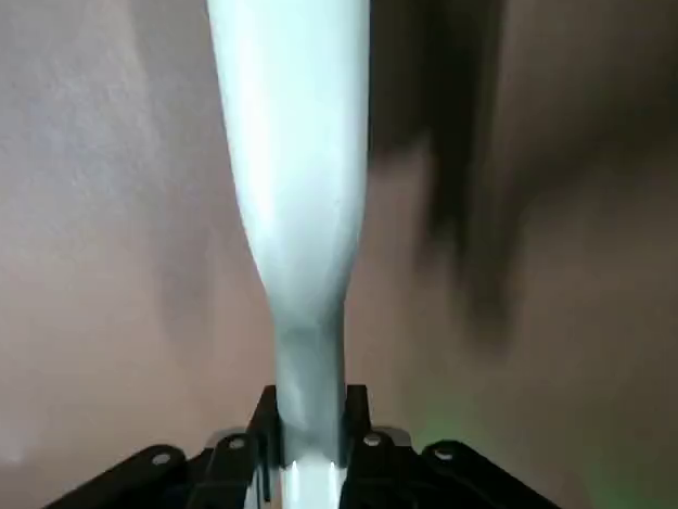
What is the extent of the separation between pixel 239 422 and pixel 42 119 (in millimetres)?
223

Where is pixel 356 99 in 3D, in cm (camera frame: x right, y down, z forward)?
(0.4, -3.7, 10.0)

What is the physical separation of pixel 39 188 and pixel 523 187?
0.243m

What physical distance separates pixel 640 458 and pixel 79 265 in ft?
1.327

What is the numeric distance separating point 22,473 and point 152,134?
330 mm

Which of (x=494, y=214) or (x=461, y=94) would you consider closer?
(x=461, y=94)

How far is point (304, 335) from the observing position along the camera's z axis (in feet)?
0.382

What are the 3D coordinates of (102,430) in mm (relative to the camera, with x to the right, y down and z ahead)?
(-177, 132, 312)

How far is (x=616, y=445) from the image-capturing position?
0.987 feet

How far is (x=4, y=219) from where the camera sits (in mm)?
224

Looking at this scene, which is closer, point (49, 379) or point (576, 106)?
point (576, 106)

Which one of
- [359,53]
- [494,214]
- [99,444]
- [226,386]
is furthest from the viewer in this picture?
[99,444]

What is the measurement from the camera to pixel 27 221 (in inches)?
8.81

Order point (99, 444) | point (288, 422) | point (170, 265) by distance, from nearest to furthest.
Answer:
point (288, 422) < point (170, 265) < point (99, 444)

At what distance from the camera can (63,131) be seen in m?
0.198

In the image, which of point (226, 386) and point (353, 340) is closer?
point (353, 340)

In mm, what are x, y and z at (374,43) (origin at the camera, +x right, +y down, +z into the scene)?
(15, -88, 174)

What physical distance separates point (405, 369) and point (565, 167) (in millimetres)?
150

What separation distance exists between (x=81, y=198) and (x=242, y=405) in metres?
0.168

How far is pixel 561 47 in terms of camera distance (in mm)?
172

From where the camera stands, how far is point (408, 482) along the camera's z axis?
0.314 feet

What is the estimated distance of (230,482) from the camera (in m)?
0.088

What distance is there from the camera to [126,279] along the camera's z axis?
241 millimetres
